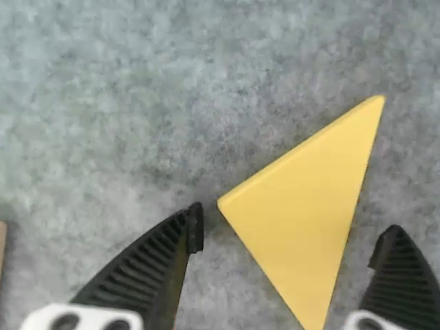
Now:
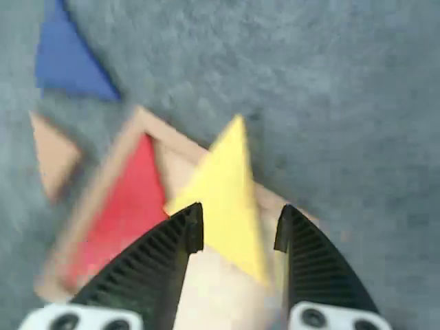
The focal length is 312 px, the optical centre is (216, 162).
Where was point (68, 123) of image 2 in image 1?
out of view
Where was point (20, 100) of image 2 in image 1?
out of view
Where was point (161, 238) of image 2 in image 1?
on the gripper
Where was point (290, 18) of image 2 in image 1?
out of view
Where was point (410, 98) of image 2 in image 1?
out of view
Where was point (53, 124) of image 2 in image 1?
out of view
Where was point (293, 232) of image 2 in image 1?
on the gripper
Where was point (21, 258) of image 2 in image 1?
out of view
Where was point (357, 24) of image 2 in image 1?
out of view
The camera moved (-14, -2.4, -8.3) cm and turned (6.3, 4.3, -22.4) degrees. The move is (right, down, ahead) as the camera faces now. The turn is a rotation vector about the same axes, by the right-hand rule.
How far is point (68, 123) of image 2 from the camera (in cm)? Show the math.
In image 1: out of view, so can't triangulate
Depth by eye ≈ 21.2 cm
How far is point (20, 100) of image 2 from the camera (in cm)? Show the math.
In image 1: out of view, so can't triangulate
Depth by eye ≈ 21.1 cm
